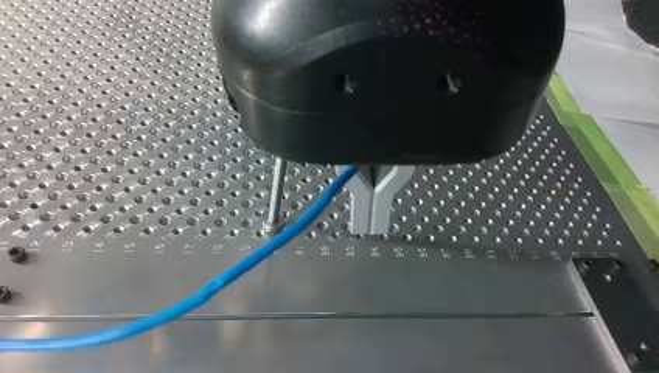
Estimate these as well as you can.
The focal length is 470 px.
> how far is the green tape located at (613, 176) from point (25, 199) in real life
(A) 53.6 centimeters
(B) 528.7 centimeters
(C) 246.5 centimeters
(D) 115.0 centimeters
(A)
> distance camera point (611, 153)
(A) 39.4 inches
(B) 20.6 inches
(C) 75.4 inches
(B)
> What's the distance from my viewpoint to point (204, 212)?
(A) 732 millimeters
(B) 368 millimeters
(B)
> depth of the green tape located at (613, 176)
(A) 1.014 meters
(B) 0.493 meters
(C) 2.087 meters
(B)
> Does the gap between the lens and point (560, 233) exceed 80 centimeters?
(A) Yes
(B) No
(B)
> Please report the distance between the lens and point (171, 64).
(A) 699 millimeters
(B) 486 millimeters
(B)
